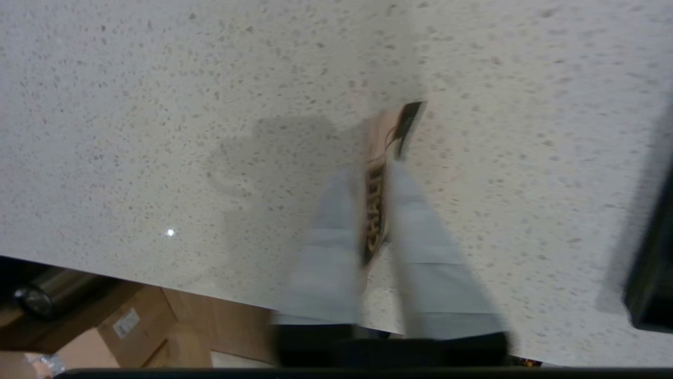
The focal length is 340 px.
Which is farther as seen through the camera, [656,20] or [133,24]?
[133,24]

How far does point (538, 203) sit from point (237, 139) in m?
0.187

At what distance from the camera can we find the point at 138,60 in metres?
0.215

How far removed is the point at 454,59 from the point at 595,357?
21.6 cm

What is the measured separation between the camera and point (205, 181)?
0.785 ft

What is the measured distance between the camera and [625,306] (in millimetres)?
192

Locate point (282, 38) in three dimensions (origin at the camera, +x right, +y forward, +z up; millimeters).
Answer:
(-30, 192, 87)

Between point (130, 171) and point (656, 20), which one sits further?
point (130, 171)

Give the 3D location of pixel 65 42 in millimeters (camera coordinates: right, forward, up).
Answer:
(-176, 221, 98)

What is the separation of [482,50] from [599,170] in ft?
0.300

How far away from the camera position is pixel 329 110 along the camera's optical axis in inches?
7.84

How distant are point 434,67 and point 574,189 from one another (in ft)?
0.342

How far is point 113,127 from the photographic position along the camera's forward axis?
0.238 m

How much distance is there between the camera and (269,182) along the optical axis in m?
0.229

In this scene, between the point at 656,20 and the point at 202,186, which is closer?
the point at 656,20

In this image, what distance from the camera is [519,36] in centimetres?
16.8

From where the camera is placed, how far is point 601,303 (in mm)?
211

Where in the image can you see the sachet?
[387,158]
